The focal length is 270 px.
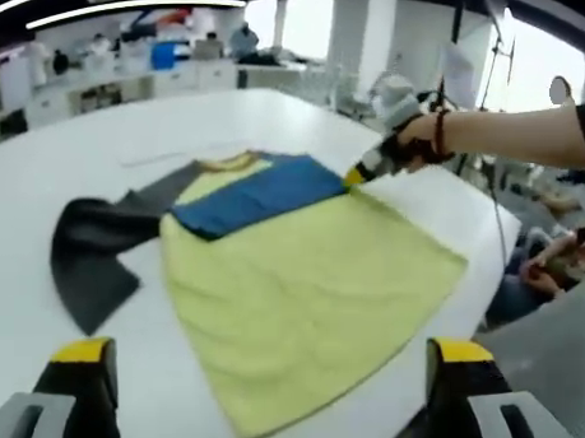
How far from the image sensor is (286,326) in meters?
0.237

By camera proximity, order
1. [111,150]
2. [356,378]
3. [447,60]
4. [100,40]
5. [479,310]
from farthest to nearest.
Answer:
[100,40] → [447,60] → [111,150] → [479,310] → [356,378]

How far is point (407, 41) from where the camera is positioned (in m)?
3.909

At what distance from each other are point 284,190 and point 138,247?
23.6 cm

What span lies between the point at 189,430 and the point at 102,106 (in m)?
5.011

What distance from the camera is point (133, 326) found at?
205 mm

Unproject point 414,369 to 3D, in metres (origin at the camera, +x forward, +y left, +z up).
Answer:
(0.211, -0.120, -0.142)

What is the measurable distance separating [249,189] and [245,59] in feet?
8.812

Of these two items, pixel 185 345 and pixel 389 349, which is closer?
pixel 185 345

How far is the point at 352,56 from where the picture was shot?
3.830 m

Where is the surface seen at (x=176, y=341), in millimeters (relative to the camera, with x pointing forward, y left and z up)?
(205, 100, -108)

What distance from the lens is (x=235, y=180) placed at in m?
0.435

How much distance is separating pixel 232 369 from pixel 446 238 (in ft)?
1.228

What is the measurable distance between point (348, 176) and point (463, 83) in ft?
2.584

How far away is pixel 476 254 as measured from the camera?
1.222 ft

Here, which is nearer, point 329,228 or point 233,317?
point 233,317

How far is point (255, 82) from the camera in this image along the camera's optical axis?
3.354 m

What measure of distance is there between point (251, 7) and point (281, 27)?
1.198 m

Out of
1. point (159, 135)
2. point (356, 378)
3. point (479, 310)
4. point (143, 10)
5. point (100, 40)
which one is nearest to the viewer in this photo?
point (356, 378)

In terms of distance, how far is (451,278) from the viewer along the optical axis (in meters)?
0.320

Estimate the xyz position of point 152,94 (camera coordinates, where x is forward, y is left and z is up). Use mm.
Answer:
(2005, 1224, 1129)

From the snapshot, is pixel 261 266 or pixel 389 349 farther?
pixel 261 266

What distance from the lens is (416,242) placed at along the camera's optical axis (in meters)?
0.373
